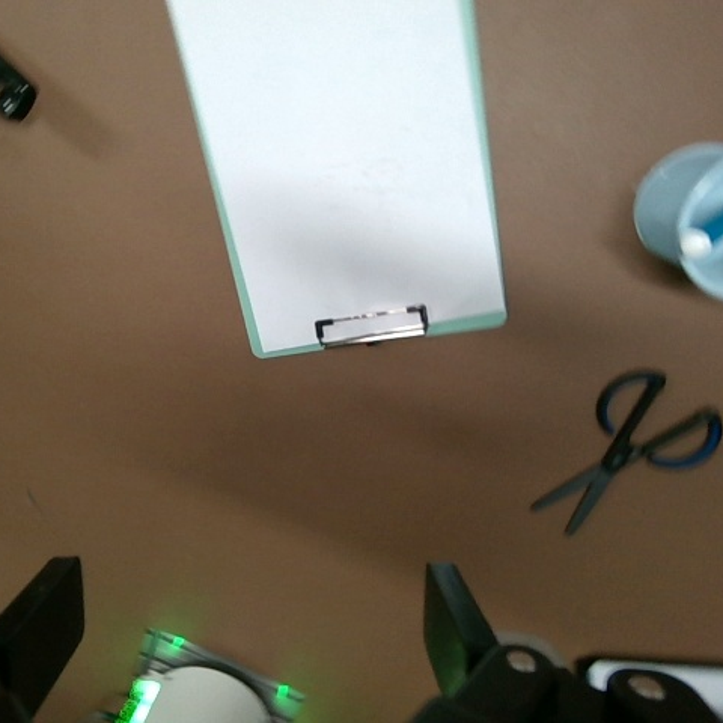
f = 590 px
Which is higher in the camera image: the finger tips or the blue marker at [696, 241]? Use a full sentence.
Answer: The blue marker at [696, 241] is higher in the camera image.
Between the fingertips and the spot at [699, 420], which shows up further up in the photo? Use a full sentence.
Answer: The spot at [699, 420] is further up in the photo.
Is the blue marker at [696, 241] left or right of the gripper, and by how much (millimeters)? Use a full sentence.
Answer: Compared with the fingertips, the blue marker at [696, 241] sits off to the side by 235 mm to the right.
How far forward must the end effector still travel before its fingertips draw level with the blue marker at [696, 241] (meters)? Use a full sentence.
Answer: Looking down the gripper's axis, the fingertips are behind the blue marker at [696, 241] by 0.170 m.
